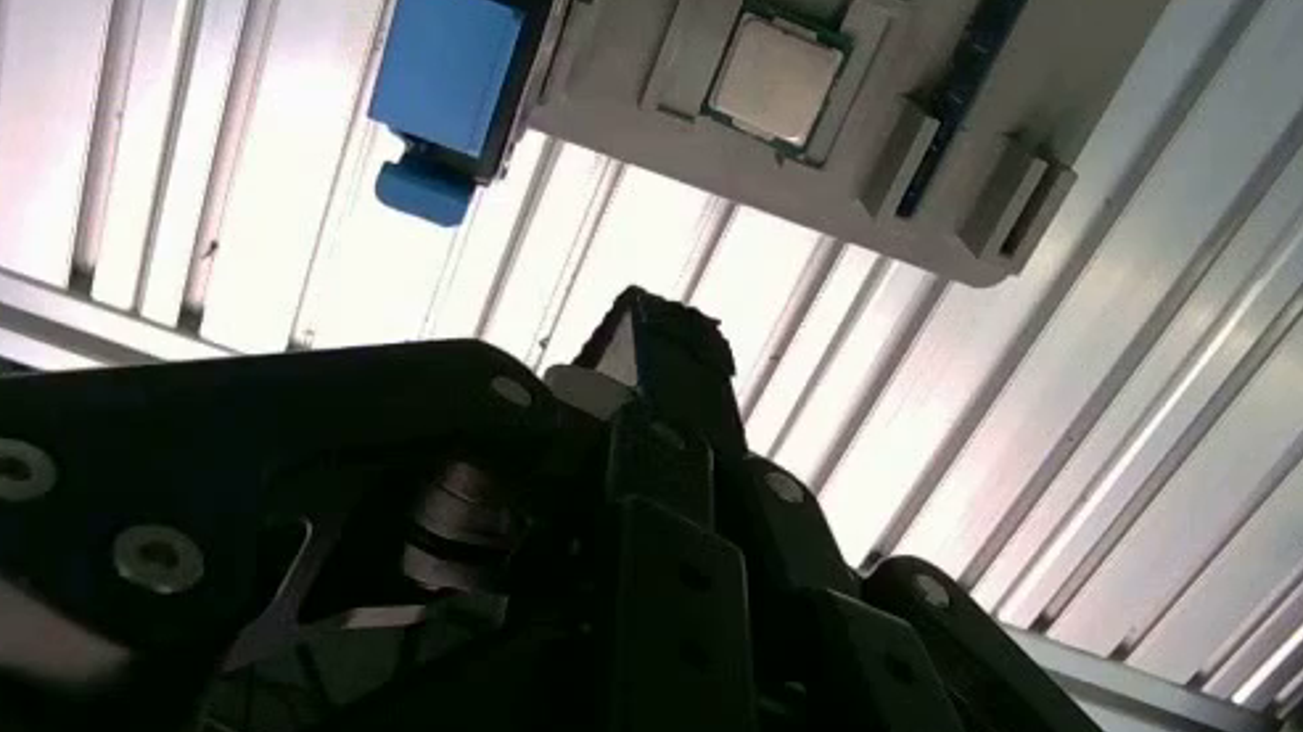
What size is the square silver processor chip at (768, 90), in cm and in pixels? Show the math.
Physical size ≈ 3.3 cm
Edges: (750, 133), (797, 26)
Size in the image = √((797 − 750)² + (133 − 26)²) = 117 px
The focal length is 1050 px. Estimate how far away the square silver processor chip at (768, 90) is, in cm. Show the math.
Depth = focal length × physical size ÷ size in the image = 1050 × 3.3 ÷ 117 = 29.6 cm
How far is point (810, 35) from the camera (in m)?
0.308
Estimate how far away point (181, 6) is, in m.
0.328
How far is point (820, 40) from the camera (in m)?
0.308
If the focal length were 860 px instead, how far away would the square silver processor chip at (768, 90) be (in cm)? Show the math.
Depth = focal length × physical size ÷ size in the image = 860 × 3.3 ÷ 117 = 24.3 cm
